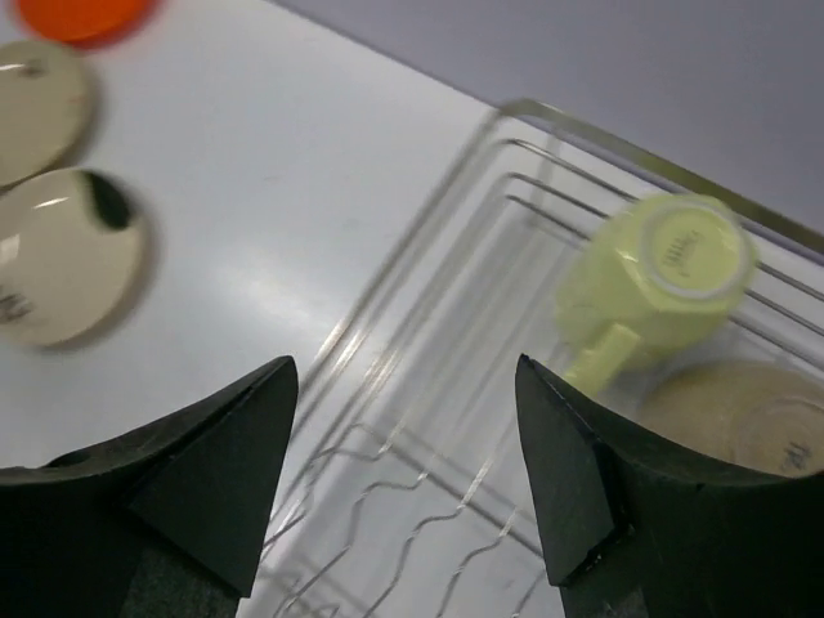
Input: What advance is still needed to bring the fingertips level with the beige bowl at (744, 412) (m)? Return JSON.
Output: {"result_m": 0.040}
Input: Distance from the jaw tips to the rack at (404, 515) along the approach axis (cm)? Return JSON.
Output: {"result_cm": 2.8}
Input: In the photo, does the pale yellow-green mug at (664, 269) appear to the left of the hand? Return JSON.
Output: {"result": false}
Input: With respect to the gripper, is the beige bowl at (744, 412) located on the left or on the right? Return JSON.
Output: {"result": "right"}
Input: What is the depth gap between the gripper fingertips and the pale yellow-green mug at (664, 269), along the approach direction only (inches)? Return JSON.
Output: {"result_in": 3.1}
